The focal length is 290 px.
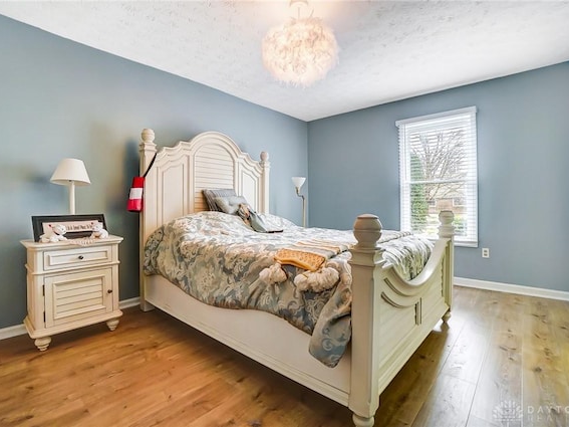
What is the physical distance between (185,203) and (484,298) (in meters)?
3.29

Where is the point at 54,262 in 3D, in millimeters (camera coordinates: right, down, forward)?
(-1603, 344, 1981)

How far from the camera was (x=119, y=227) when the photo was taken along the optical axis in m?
2.74

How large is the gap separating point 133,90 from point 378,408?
10.6 ft

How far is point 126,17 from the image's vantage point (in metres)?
2.18

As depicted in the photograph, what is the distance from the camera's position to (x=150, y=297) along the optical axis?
8.80 feet

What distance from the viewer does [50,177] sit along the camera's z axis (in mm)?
2355

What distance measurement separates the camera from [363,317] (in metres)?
1.17

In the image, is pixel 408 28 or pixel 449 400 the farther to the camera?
pixel 408 28

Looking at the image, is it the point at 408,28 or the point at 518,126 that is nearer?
the point at 408,28

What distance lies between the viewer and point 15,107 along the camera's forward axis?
2.18 m

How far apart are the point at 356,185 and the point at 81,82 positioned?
3522mm

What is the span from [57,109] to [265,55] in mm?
1803

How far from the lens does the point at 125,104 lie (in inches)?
109

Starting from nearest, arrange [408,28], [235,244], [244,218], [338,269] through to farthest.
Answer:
[338,269] < [235,244] < [408,28] < [244,218]

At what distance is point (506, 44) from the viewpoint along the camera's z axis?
8.45 feet

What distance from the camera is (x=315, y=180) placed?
4.87m

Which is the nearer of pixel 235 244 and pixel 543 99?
pixel 235 244

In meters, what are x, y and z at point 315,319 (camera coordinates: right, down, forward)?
(0.14, 0.49, 1.30)

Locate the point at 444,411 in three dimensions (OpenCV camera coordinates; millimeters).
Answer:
(758, 940, 1360)

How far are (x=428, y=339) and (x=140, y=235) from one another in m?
2.62

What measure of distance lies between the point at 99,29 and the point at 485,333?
3882 millimetres

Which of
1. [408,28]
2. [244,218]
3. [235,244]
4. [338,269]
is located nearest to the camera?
[338,269]
